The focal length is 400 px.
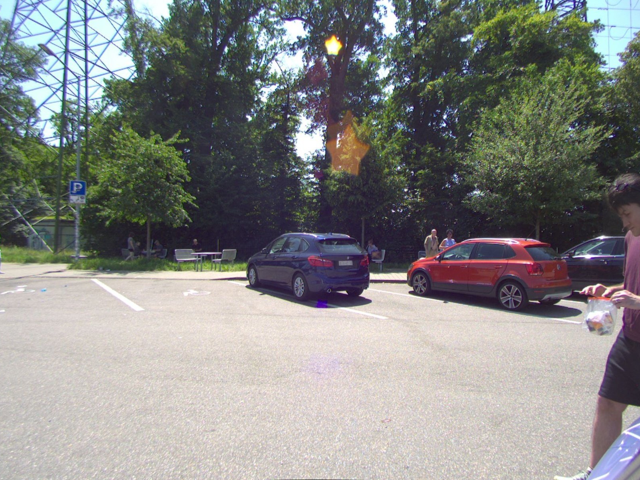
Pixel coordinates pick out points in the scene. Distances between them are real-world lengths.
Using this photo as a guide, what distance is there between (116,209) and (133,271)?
3607 mm

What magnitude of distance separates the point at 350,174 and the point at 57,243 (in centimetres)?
3227

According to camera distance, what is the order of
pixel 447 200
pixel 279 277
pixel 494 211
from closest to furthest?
pixel 279 277 < pixel 494 211 < pixel 447 200

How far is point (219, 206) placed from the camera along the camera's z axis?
2630 cm

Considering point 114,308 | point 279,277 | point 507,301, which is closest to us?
point 114,308

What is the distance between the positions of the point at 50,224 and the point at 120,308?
1430 inches

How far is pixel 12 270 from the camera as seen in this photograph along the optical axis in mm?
15698

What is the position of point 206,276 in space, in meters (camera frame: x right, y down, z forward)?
(-4.03, 1.24, 14.11)

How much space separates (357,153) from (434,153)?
916cm

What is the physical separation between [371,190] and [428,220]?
793 centimetres

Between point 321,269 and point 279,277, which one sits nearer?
point 321,269

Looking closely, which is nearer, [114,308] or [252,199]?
[114,308]

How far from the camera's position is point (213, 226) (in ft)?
93.7

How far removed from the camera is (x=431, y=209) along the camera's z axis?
24.7 meters

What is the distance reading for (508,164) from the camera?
16988mm

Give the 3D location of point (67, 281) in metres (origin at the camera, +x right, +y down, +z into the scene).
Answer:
(-8.02, 1.26, 12.60)

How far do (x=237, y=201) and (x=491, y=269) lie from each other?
68.0ft

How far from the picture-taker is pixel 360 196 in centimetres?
1742

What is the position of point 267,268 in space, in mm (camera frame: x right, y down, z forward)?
(-1392, 733, 10634)

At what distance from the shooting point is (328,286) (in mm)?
8818

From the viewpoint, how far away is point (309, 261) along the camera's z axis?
907 centimetres

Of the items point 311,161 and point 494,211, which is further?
point 311,161

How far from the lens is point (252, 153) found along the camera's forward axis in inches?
1115
